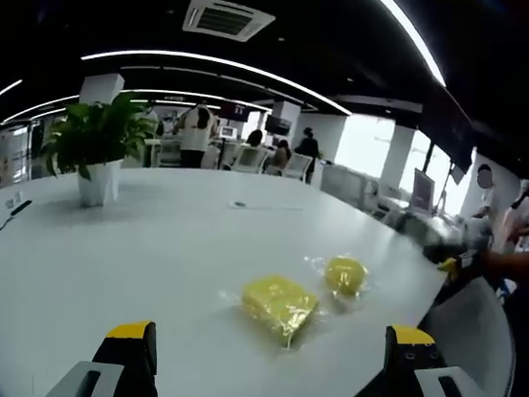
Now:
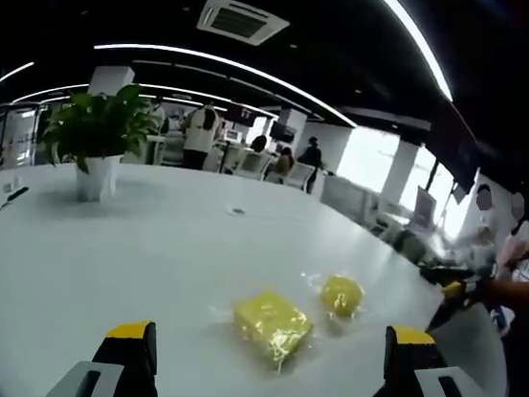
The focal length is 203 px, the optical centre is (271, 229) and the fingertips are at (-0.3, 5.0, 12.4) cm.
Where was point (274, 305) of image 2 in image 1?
[280, 286]
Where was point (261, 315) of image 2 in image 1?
[268, 296]
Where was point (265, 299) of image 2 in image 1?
[271, 281]
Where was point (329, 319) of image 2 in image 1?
[334, 297]
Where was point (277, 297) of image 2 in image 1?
[283, 279]
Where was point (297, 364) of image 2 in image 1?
[304, 340]
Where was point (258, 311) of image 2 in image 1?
[265, 292]
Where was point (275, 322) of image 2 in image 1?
[281, 302]
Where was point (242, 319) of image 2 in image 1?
[250, 301]
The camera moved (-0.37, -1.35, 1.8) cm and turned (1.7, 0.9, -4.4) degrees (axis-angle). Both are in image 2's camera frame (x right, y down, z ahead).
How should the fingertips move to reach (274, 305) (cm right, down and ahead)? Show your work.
Same point in image 1: (280, 286)
Lens distortion: too large to triangulate
Estimated depth ≈ 25.6 cm
Right of the camera ≈ 0.4 cm
Down from the camera ≈ 10.0 cm
Offset = (right, down, depth) − fingertips = (0.4, 10.0, 25.6) − (-0.3, 5.0, 12.4) = (0.7, 5.0, 13.2) cm
Would closing now pinch that exact spot? no
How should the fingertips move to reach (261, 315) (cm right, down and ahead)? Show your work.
Same point in image 1: (268, 296)
Lens distortion: too large to triangulate
Estimated depth ≈ 23.4 cm
Right of the camera ≈ -1.2 cm
Down from the camera ≈ 10.6 cm
Offset = (right, down, depth) − fingertips = (-1.2, 10.6, 23.4) − (-0.3, 5.0, 12.4) = (-0.9, 5.6, 11.0) cm
Would closing now pinch that exact spot? no
